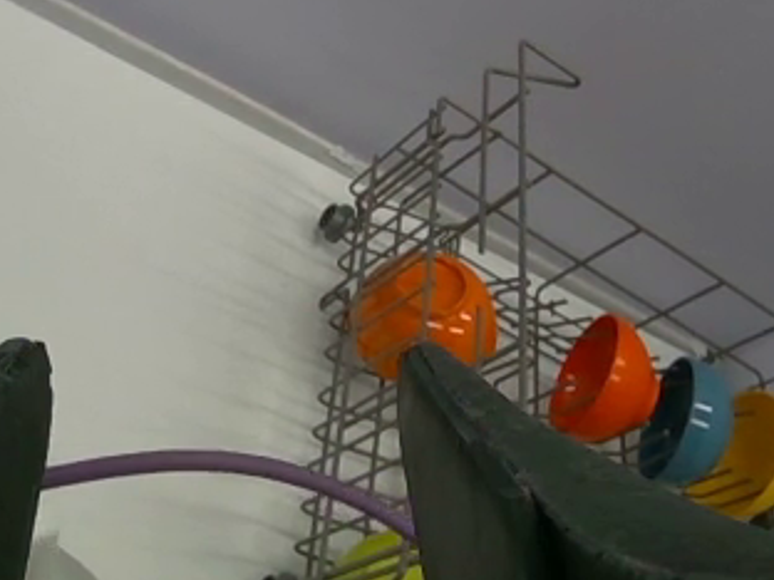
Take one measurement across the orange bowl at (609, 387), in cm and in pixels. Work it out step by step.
Physical size: about 5.6 cm
Edges: (564, 362), (657, 403)
Size in pixels = sqrt((657 - 564)^2 + (403 - 362)^2) = 102 px
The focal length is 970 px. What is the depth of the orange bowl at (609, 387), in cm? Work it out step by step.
Distance from the camera = focal length * physical size / size in pixels = 970 * 5.6 / 102 = 53.3 cm
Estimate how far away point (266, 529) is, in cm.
66.9
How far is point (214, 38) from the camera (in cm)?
83.3
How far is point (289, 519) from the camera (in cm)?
68.3
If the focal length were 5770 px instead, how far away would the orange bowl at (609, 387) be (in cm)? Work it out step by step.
Distance from the camera = focal length * physical size / size in pixels = 5770 * 5.6 / 102 = 316.8 cm
